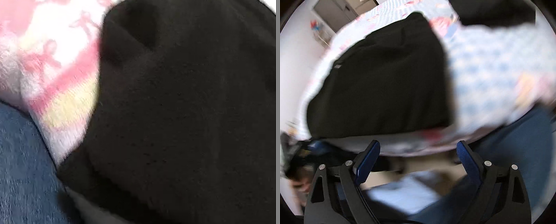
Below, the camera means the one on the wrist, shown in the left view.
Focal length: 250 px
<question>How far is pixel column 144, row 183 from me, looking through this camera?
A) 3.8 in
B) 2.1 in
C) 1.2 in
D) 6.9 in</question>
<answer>A</answer>
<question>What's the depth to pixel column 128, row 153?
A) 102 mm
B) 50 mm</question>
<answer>A</answer>
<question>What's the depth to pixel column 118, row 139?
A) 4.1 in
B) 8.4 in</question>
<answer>A</answer>
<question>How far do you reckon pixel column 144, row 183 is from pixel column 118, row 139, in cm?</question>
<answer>2.2 cm</answer>
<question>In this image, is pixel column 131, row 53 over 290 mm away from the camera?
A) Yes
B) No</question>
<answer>B</answer>
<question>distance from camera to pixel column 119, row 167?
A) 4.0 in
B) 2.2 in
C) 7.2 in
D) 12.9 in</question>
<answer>A</answer>
